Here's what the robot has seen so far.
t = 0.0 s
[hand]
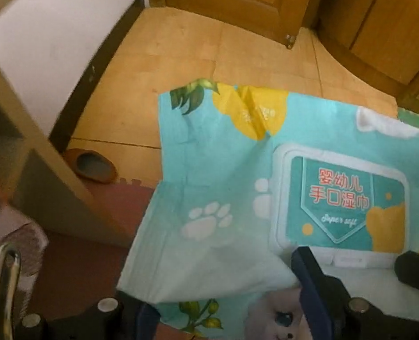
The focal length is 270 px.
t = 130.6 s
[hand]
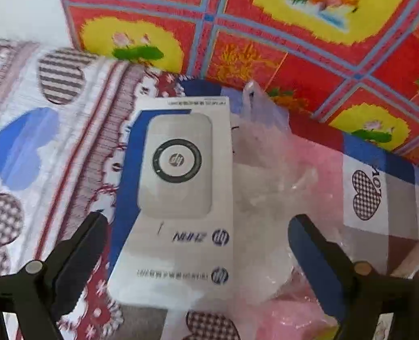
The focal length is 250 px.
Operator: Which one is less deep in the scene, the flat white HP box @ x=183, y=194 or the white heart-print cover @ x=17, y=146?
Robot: the flat white HP box
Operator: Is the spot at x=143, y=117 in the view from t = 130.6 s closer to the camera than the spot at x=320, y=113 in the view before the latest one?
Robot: no
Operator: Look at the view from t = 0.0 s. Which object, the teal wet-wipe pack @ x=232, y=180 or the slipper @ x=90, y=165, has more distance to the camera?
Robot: the slipper
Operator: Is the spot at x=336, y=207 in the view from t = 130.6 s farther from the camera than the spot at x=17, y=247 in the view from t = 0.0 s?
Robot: yes
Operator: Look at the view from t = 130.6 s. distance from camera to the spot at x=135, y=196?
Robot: 15.4 cm
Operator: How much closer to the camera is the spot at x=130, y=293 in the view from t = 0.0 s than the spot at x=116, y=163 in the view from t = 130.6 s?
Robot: 11.4 cm
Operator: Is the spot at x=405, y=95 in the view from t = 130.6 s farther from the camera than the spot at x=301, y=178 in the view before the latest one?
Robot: yes
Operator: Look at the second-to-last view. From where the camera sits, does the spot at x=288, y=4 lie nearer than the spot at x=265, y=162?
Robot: no
